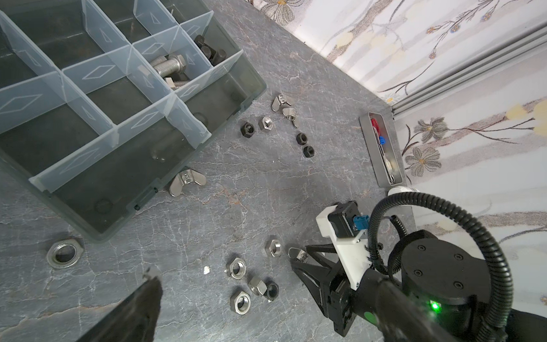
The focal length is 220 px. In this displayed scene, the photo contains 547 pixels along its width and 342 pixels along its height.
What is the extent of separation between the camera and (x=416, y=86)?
0.780 m

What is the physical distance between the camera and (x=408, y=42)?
624 millimetres

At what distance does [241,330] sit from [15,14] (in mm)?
389

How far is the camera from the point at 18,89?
0.171 metres

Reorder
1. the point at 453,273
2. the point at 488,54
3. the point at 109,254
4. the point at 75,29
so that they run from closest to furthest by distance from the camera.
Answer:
the point at 453,273 → the point at 109,254 → the point at 75,29 → the point at 488,54

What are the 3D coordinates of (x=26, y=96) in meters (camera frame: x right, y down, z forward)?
(-0.215, -0.060, 0.182)

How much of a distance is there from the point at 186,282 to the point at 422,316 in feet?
0.826

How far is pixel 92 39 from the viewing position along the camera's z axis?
25.8cm

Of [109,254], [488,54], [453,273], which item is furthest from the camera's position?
[488,54]

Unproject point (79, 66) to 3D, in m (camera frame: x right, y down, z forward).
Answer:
(-0.184, -0.092, 0.199)

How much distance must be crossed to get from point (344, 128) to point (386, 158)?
173 mm

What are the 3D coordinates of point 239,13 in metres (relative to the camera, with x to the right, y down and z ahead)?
(-0.071, -0.304, 0.438)

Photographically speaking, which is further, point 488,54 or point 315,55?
point 488,54

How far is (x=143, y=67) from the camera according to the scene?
9.48 inches

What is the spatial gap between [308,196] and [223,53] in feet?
0.899

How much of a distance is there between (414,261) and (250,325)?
0.214 meters

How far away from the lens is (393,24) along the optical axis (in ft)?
1.875

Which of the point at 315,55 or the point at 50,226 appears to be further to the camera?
the point at 315,55

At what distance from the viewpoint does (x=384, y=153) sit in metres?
0.638

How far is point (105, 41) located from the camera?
0.247 meters

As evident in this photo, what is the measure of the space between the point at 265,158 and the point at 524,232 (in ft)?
2.278

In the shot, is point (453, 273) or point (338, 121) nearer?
point (453, 273)

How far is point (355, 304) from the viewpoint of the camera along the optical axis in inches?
10.66
